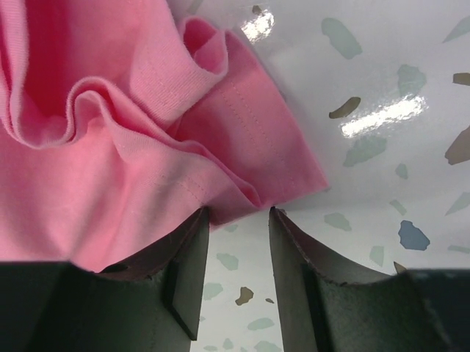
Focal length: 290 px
(1) Determine if the pink cloth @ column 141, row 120 is positioned left of the end effector.
Solution: yes
(2) how far till the fingertips are even with the pink cloth
Give it in centimeters. Leave out the unit.
Solution: 0.9
